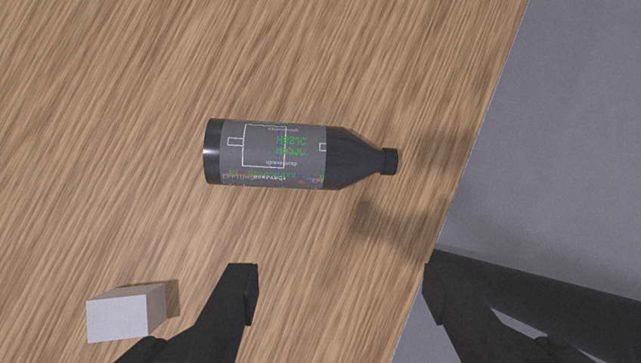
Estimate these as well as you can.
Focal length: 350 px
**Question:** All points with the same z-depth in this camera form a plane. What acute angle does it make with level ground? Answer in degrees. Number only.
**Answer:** 7

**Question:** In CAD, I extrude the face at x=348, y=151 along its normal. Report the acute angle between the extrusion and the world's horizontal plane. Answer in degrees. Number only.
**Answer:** 63

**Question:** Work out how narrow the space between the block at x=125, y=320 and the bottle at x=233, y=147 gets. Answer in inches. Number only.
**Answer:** 4.6

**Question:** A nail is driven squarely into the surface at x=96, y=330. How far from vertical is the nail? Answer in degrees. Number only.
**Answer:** 0

